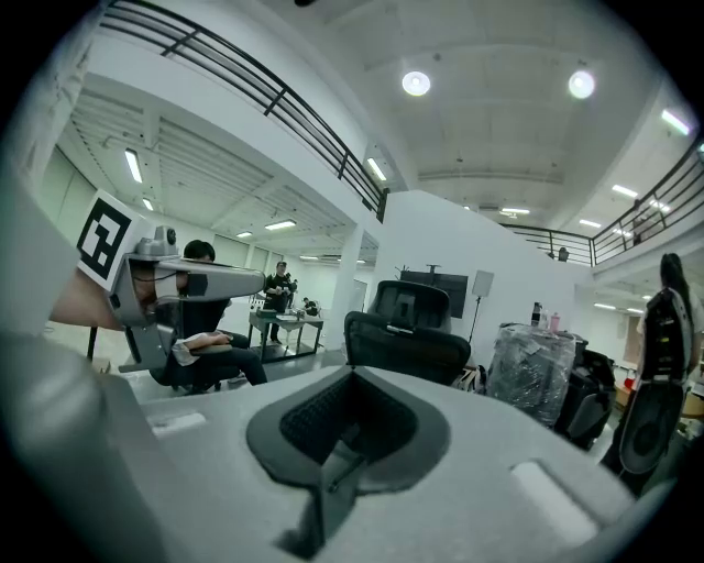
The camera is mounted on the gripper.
From the camera, pixel (277, 255) is more distant than pixel (450, 216) by 3.66 m.
Between pixel (411, 179) and pixel (416, 217), the lens is nearest to pixel (416, 217).
When pixel (408, 216) and pixel (337, 304) are compared by distance to the camera, the closer is pixel (337, 304).
The camera is separated from pixel (359, 146) by 2.99 m.
The distance of pixel (408, 216) from pixel (411, 179) is about 2.88 m.
